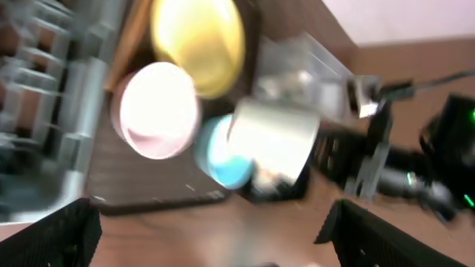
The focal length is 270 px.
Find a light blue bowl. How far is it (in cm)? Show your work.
Position in the image: (229, 168)
Edges: (206, 122), (236, 188)
Apparent size = sqrt((236 - 206)^2 + (188 - 122)^2) = 72 px
Physical size: about 12.3 cm
Distance from the camera = focal length * physical size / apparent size = 270 * 12.3 / 72 = 46.1 cm
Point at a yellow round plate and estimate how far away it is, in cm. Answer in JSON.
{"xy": [197, 33], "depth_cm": 43.2}
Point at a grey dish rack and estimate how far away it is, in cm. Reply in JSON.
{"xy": [28, 35], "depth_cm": 25.9}
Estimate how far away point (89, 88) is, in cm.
22.5
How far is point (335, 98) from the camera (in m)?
0.73
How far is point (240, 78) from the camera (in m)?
0.52
